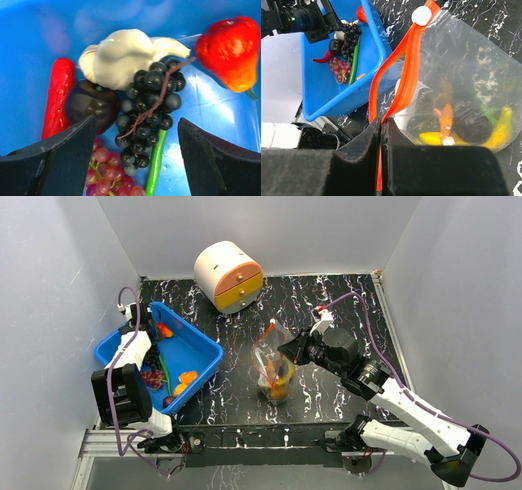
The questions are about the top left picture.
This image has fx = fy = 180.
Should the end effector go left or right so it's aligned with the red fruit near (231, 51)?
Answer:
right
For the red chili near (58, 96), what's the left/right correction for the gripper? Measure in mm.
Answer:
93 to the left
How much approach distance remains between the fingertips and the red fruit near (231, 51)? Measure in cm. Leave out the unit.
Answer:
5.1
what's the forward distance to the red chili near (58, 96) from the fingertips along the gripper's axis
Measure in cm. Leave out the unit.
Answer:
5.5
